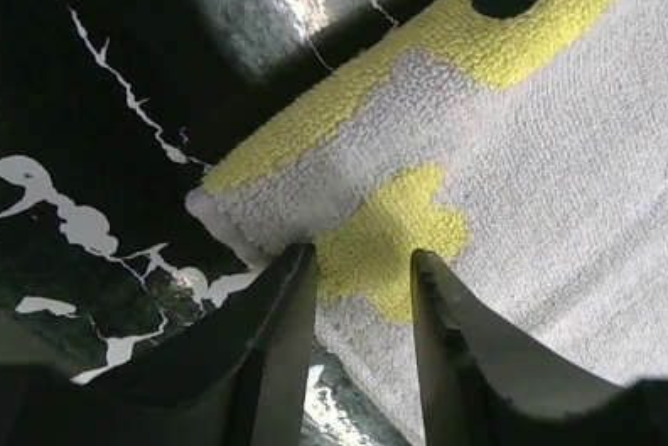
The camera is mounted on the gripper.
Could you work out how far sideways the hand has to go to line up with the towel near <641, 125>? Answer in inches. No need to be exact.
3 in to the right
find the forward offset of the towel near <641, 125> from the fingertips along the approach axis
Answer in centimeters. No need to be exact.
~4 cm
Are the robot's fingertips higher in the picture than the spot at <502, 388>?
yes
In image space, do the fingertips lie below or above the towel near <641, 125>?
below
